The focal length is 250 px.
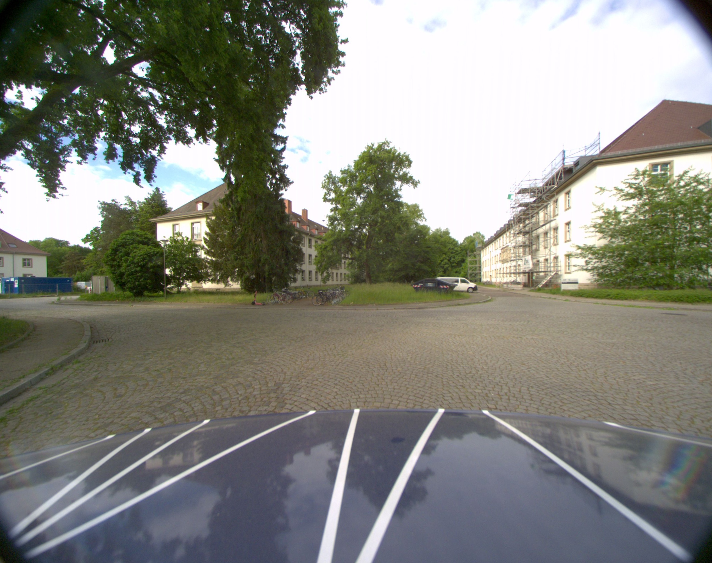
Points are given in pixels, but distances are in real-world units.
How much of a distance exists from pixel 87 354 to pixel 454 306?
53.9ft

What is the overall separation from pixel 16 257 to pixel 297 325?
90.9m

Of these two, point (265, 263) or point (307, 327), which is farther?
point (265, 263)

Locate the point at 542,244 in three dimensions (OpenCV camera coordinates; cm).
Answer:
(2563, -548, 3455)

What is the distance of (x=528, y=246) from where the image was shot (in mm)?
37672

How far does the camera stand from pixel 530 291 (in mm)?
29271

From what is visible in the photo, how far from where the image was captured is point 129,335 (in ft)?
29.0

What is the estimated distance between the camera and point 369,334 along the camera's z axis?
7.65m

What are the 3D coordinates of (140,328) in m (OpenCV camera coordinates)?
(-8.59, 1.76, 9.92)

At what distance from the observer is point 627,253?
16.8 metres

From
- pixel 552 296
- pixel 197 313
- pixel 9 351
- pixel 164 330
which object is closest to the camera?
pixel 9 351

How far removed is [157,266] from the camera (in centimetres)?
2359

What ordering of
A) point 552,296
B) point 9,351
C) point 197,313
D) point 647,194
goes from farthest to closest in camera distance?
point 552,296 > point 647,194 > point 197,313 > point 9,351

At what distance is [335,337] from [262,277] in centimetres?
2210

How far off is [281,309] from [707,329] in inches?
695

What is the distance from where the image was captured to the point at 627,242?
1754 cm

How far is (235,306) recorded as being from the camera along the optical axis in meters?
18.8

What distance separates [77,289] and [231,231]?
46537mm

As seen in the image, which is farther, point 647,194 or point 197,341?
point 647,194

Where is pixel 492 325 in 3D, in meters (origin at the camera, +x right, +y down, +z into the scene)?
(4.63, 1.40, 8.53)

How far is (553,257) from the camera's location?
3136 centimetres

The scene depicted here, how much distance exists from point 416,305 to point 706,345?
11.6 metres

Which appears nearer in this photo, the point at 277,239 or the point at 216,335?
the point at 216,335
